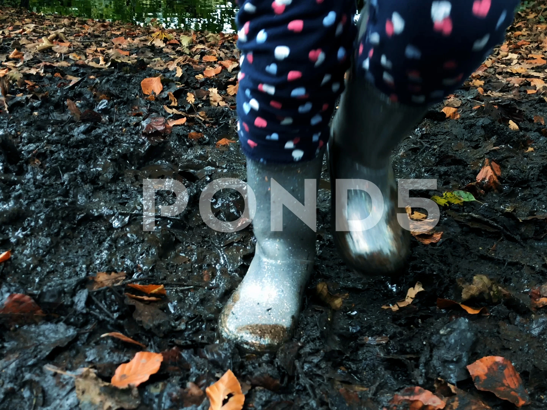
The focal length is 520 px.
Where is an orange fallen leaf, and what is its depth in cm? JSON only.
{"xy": [499, 379], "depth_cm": 49.3}
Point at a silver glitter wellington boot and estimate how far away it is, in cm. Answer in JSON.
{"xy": [275, 258], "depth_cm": 57.4}
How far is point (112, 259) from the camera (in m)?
0.633
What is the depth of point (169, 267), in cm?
64.0
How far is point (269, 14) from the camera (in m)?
0.424
